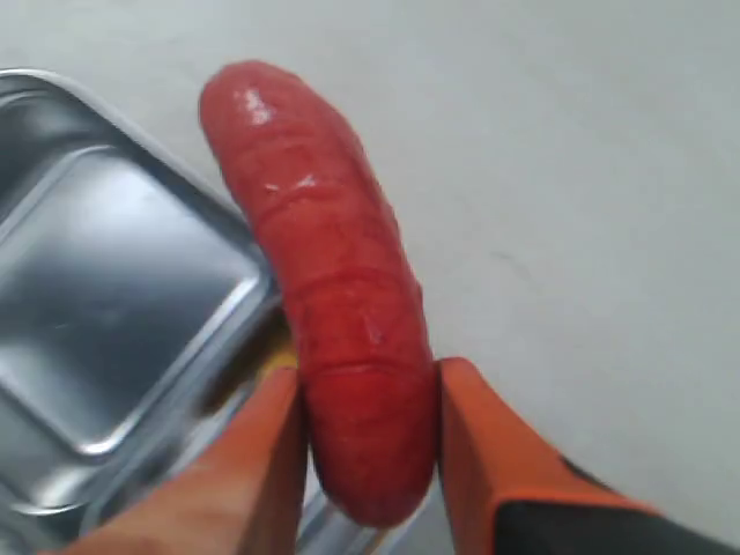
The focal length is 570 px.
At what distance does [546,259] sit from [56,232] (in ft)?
0.75

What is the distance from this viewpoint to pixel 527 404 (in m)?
0.27

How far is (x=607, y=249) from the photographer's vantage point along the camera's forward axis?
27.1cm

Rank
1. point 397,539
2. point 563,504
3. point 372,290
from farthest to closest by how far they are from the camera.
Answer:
point 397,539
point 372,290
point 563,504

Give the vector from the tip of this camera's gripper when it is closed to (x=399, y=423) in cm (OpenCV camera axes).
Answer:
(0.4, -0.3, -1.9)

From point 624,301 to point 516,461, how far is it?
8.53 inches

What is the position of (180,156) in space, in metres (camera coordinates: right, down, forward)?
(-0.087, -0.045, 0.266)

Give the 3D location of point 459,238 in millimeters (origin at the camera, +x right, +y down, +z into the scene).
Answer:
(43, -7, 269)

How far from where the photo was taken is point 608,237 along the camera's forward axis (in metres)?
0.27

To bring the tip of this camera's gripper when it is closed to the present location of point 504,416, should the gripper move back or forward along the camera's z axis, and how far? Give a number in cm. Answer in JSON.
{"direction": "back", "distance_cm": 2.9}

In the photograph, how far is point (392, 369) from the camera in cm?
10.1

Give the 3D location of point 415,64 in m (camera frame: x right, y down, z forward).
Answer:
(0.023, -0.091, 0.274)

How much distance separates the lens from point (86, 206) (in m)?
0.26

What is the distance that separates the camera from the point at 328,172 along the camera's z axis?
0.11 m

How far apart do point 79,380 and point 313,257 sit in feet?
0.67

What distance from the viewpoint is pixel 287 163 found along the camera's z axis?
0.349 ft

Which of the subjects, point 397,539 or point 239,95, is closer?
point 239,95

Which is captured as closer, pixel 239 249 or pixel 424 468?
pixel 424 468

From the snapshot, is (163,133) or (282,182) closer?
(282,182)

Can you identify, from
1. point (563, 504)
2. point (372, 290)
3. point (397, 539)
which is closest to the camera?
point (563, 504)

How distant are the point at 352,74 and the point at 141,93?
0.324 ft

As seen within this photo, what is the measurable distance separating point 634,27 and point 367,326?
0.828 feet

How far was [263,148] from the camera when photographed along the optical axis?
0.11 meters

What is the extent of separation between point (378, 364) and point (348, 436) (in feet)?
0.04

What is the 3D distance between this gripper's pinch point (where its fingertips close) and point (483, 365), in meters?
0.16

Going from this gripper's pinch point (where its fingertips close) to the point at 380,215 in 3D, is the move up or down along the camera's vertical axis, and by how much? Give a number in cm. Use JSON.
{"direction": "up", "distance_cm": 4.1}

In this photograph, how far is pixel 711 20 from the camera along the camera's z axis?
0.28m
